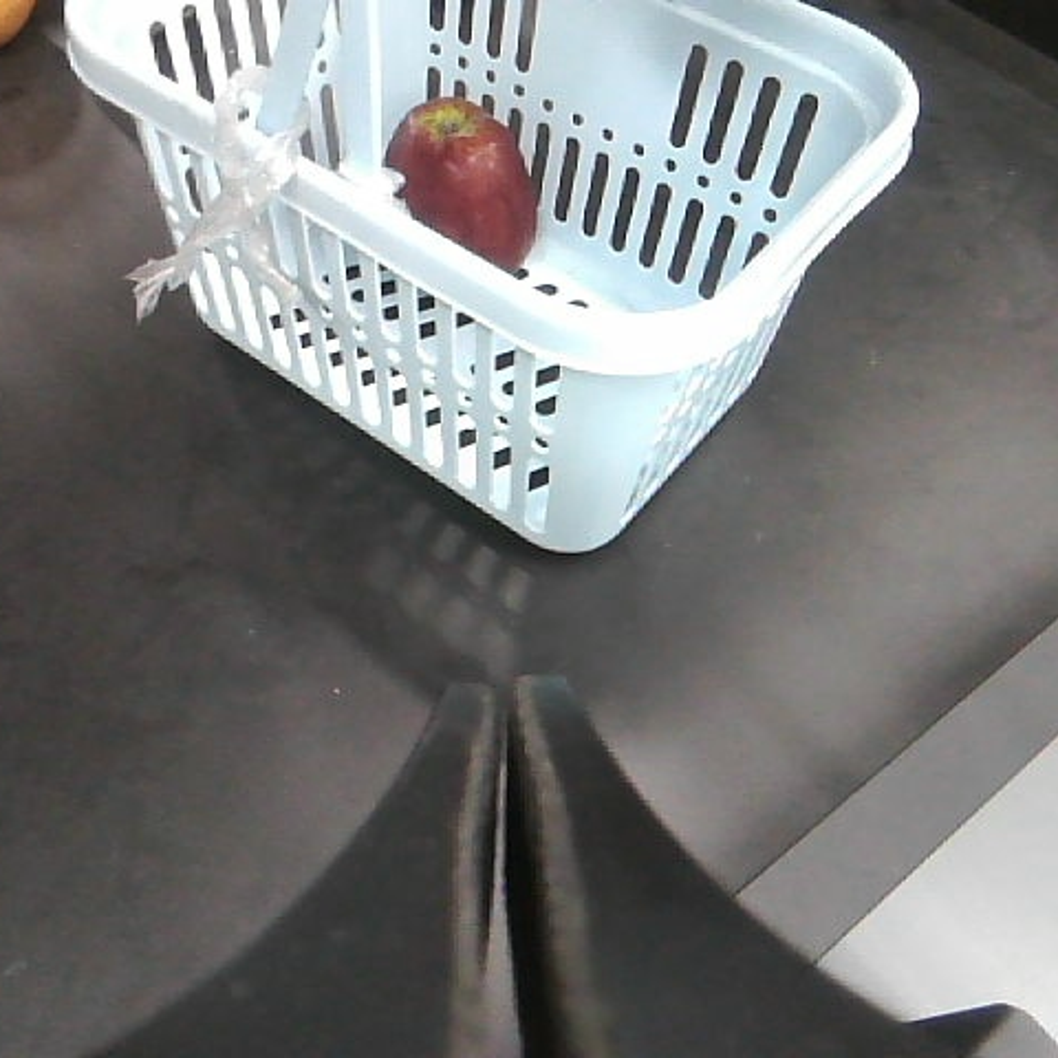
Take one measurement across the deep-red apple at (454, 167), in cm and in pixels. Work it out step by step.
Physical size ≈ 6.9 cm
Endpoints: (396, 134), (534, 212)
Size in the image = √((534 − 396)² + (212 − 134)²) = 159 px
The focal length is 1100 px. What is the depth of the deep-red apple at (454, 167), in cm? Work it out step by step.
Depth = focal length × physical size / size in the image = 1100 × 6.9 / 159 = 47.7 cm
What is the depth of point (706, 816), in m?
0.376
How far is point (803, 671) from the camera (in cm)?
41.0
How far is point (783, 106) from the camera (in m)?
0.419
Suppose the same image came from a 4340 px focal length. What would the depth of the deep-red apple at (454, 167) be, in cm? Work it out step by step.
Depth = focal length × physical size / size in the image = 4340 × 6.9 / 159 = 188.3 cm
